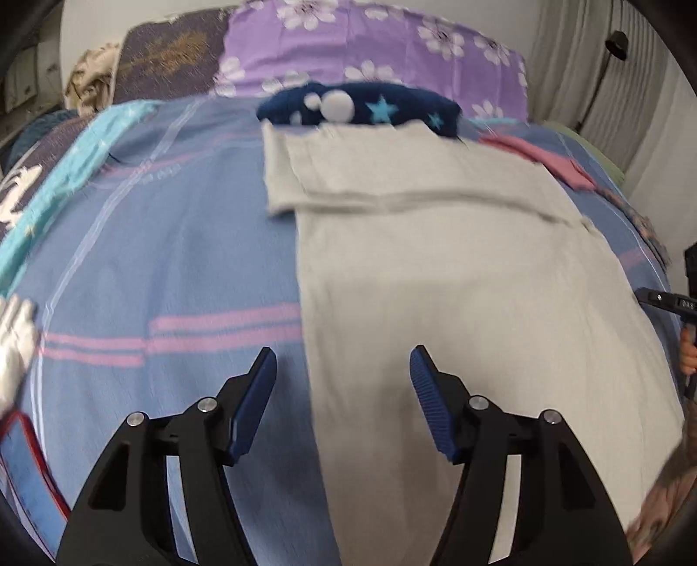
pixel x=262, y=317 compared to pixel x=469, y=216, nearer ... pixel x=262, y=317
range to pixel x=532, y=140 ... 665 millimetres
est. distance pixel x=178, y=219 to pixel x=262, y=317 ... 153 millimetres
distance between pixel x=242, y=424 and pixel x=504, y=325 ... 162 millimetres
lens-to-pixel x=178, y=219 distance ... 216 millimetres
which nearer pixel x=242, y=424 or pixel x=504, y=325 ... pixel x=242, y=424
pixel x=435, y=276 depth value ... 172 millimetres
